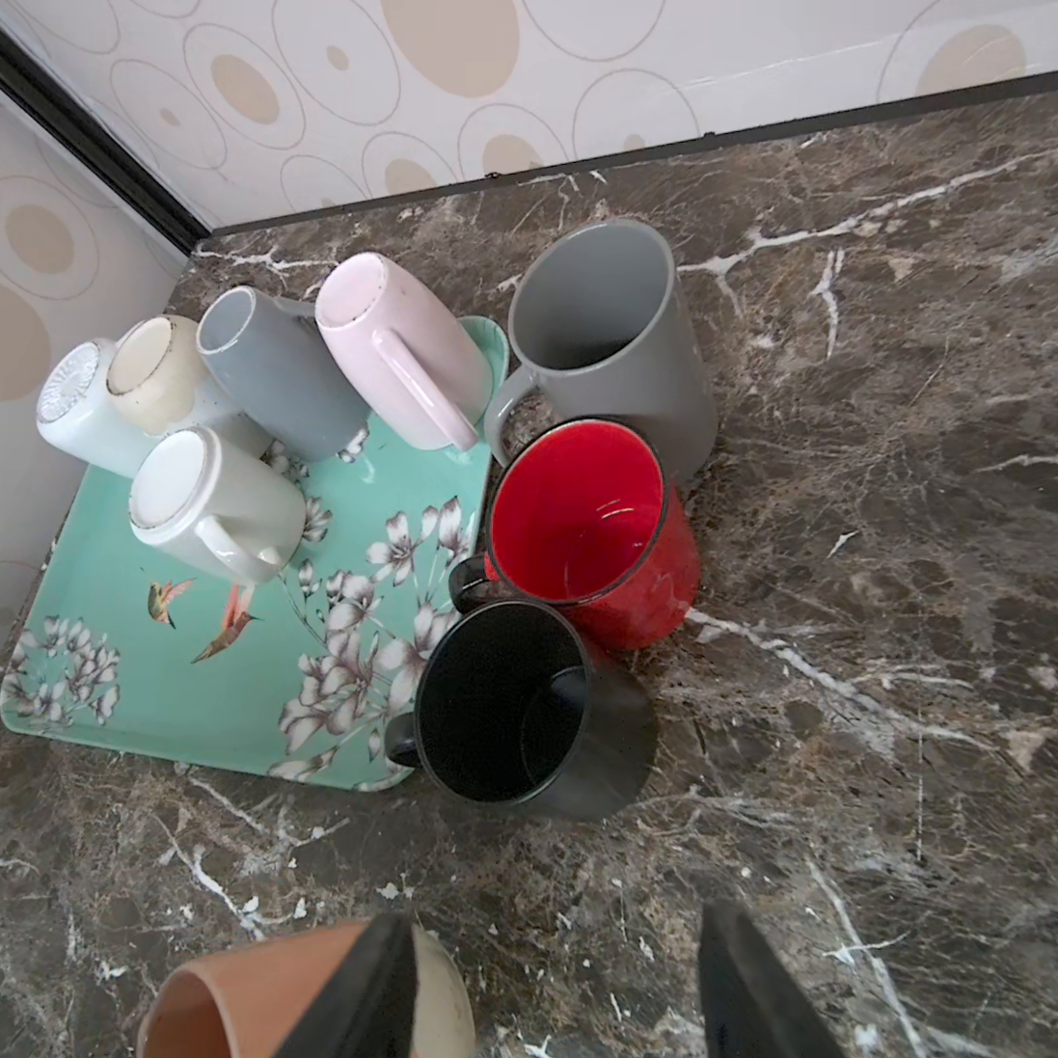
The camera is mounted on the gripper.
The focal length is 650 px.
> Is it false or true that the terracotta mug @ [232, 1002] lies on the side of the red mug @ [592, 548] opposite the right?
true
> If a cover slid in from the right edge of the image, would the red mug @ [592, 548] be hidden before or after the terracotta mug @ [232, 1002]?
before
